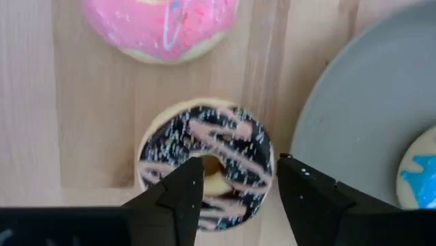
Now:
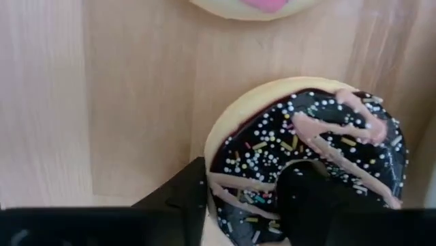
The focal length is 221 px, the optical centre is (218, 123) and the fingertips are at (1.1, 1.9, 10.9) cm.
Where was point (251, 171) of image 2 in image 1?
[164, 159]
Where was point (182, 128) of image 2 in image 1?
[127, 136]
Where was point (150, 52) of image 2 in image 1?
[102, 84]
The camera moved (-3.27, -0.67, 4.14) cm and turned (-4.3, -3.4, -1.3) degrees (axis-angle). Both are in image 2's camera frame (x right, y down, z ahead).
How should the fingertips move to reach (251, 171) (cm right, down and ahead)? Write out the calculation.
Same point in image 1: (164, 159)
Lens distortion: small
Without the rotation = (164, 159) rotated by (4.3, 3.4, 1.3) degrees = (178, 141)
Shift in x = 178 - 251 = -73 px
Pixels from centre = 178 - 218 = -40 px
Depth = (focal length * move right - pixels from centre * move ahead) / shift = (221 * (-3.27) - (-40) * 4.14) / (-73) = (-722.67 - (-165.6)) / (-73) = -557.07 / (-73) = 7.6 cm
Right of the camera = (x - centre x) * depth / focal length = (251 - 218) * 7.6 / 221 = 1.1 cm
Down from the camera = (y - centre y) * depth / focal length = (171 - 123) * 7.6 / 221 = 1.7 cm
Offset = (right, down, depth) - fingertips = (1.1, 1.7, 7.6) - (1.1, 1.9, 10.9) = (0.0, -0.2, -3.3) cm
If I closed now, would that point be between the fingertips? maybe
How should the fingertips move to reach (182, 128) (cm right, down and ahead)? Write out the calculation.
Same point in image 1: (127, 136)
Lens distortion: small
Without the rotation = (127, 136) rotated by (4.3, 3.4, 1.3) degrees = (142, 117)
Shift in x = 142 - 182 = -40 px
Pixels from centre = 142 - 218 = -76 px
Depth = (focal length * move right - pixels from centre * move ahead) / shift = (221 * (-3.27) - (-76) * 4.14) / (-40) = (-722.67 - (-314.64)) / (-40) = -408.03 / (-40) = 10.2 cm
Right of the camera = (x - centre x) * depth / focal length = (182 - 218) * 10.2 / 221 = -1.7 cm
Down from the camera = (y - centre y) * depth / focal length = (128 - 123) * 10.2 / 221 = 0.2 cm
Offset = (right, down, depth) - fingertips = (-1.7, 0.2, 10.2) - (1.1, 1.9, 10.9) = (-2.8, -1.7, -0.7) cm
If I closed now, would that point be between the fingertips? maybe
